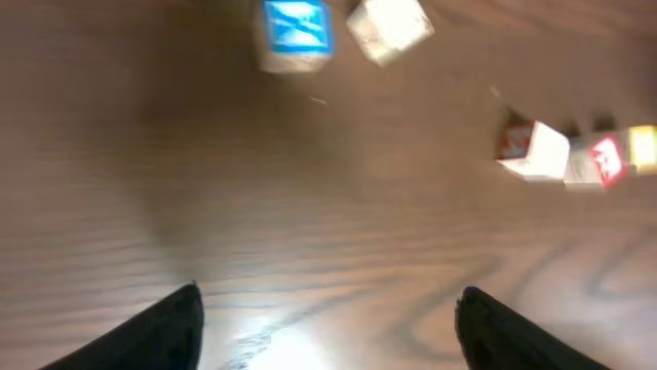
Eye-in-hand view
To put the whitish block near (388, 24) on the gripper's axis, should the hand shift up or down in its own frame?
Up
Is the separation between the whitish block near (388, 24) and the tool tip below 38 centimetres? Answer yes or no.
Yes
